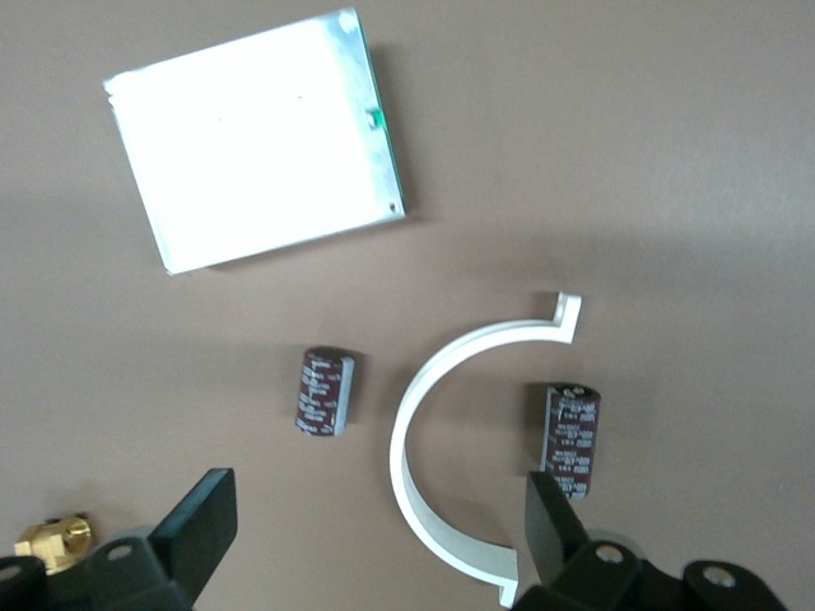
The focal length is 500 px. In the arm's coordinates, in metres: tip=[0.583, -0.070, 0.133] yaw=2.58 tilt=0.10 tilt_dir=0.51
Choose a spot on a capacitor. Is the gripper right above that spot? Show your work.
Capacitor: pixel (326, 374)
Spot straight below the gripper: (405, 372)
Gap right in the picture ≈ -0.043 m
Gap up in the picture ≈ 0.008 m
Picture right, in the arm's axes = (cos(yaw), sin(yaw)) = (cos(2.58), sin(2.58)) = (-0.846, 0.533)
Picture up, in the arm's axes = (-sin(yaw), cos(yaw)) = (-0.533, -0.846)
Move = gap right × picture right + gap up × picture up = -0.043 × (-0.846, 0.533) + 0.008 × (-0.533, -0.846) = (0.032, -0.030) m
Target = tip + move = (0.583, -0.070) + (0.032, -0.030) = (0.615, -0.100) m
Distance to move = √(0.032² + (-0.030)²) = 0.044 m
Lined up (within 0.02 m)? 0.044 ≥ 0.02, so no
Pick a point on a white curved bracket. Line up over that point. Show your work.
White curved bracket: pixel (490, 563)
Spot straight below the gripper: (405, 372)
Gap right in the picture ≈ 0.052 m
Gap up in the picture ≈ -0.120 m
Picture right, in the arm's axes = (cos(yaw), sin(yaw)) = (cos(2.58), sin(2.58)) = (-0.846, 0.533)
Picture up, in the arm's axes = (-sin(yaw), cos(yaw)) = (-0.533, -0.846)
Move = gap right × picture right + gap up × picture up = 0.052 × (-0.846, 0.533) + (-0.120) × (-0.533, -0.846) = (0.020, 0.129) m
Target = tip + move = (0.583, -0.070) + (0.020, 0.129) = (0.603, 0.059) m
Distance to move = √(0.020² + 0.129²) = 0.131 m
Lined up to begin with (within 0.02 m)? 0.131 ≥ 0.02, so no
